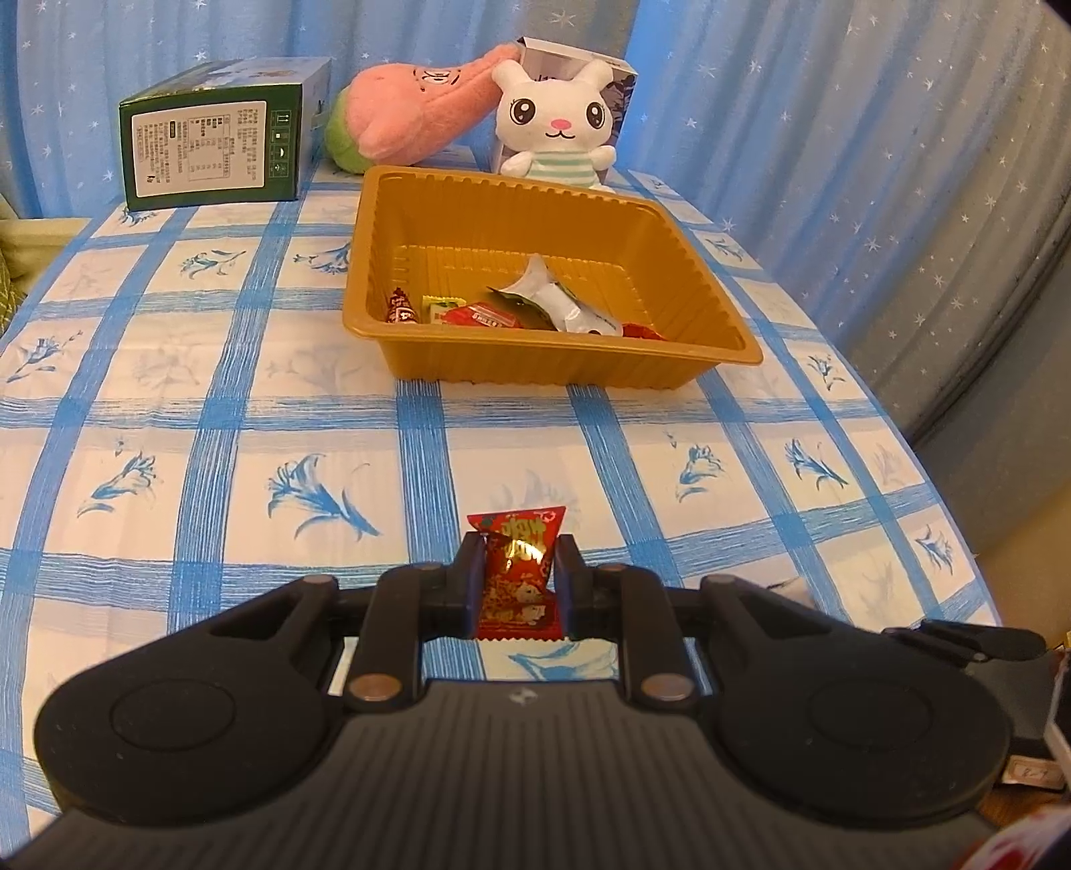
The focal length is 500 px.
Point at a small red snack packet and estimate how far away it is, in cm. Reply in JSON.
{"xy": [519, 576], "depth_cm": 14.4}
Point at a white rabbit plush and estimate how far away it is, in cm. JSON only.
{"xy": [556, 128], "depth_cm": 43.7}
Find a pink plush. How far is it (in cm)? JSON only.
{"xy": [409, 114], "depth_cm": 44.6}
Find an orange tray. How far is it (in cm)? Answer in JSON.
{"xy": [556, 365], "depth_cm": 31.3}
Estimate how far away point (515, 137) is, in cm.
45.5
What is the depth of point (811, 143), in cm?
65.4
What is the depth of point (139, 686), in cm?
4.7
